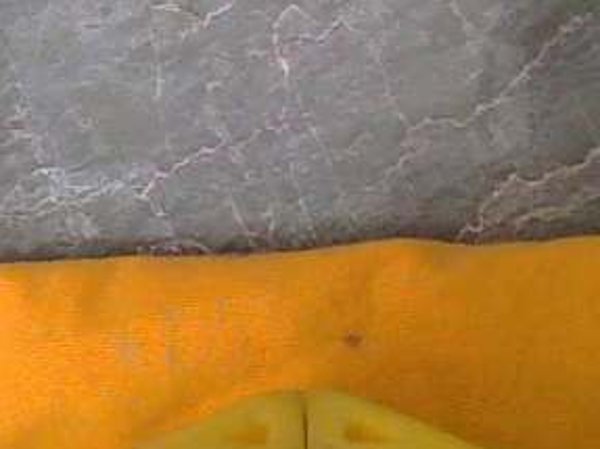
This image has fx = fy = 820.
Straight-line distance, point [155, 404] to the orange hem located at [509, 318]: 55 mm.
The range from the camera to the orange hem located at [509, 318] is 109 mm.
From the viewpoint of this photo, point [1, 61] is 138 mm away.
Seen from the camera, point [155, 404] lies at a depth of 128 mm.
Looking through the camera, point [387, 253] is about 117 mm away.
